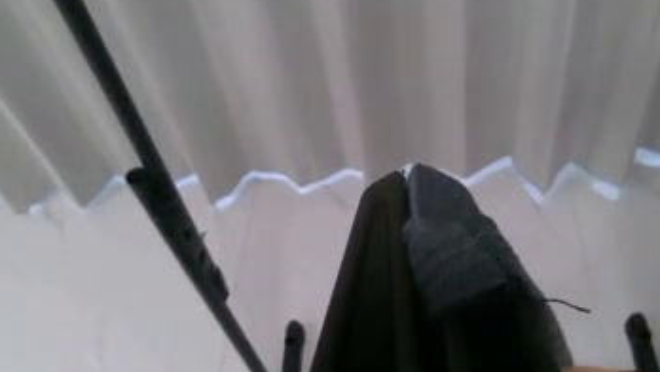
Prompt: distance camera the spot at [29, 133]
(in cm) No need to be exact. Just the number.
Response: 150

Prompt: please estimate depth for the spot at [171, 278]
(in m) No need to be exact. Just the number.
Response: 1.50

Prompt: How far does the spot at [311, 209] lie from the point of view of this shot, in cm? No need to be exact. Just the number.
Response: 156

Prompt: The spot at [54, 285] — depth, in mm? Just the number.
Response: 1537

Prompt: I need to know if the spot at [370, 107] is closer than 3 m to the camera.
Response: Yes.

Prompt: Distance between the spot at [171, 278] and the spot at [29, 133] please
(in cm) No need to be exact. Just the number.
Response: 48

